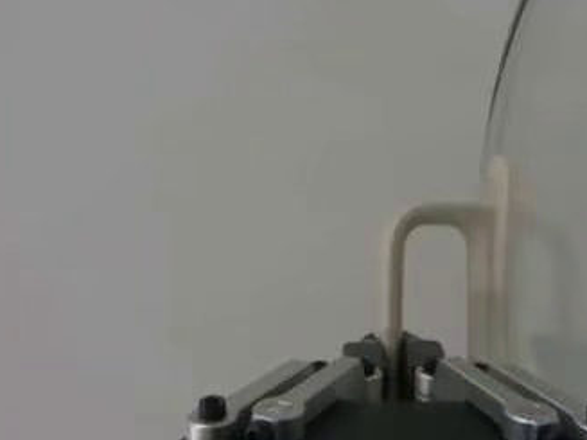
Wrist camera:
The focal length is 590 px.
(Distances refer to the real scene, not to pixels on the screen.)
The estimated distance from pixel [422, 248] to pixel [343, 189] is 95 mm.
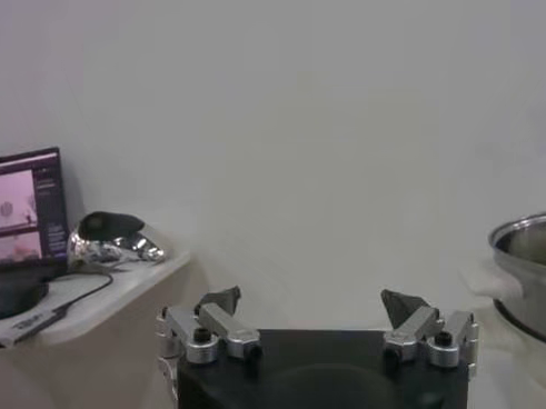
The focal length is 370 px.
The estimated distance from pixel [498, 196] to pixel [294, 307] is 423 mm.
